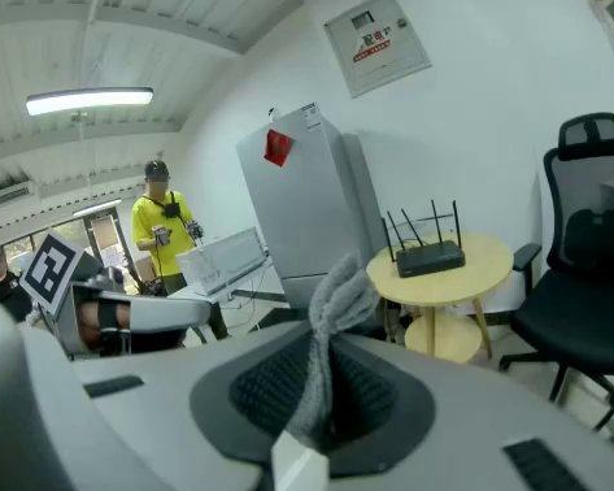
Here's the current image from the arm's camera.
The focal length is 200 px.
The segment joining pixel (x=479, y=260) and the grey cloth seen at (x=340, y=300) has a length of 0.756m.
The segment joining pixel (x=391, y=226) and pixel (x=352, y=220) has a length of 0.340m.
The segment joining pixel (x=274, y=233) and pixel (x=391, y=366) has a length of 1.060m.
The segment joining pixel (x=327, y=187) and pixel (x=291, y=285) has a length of 0.612m.
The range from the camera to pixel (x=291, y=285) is 1.173m.
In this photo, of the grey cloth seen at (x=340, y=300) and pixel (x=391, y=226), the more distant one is pixel (x=391, y=226).
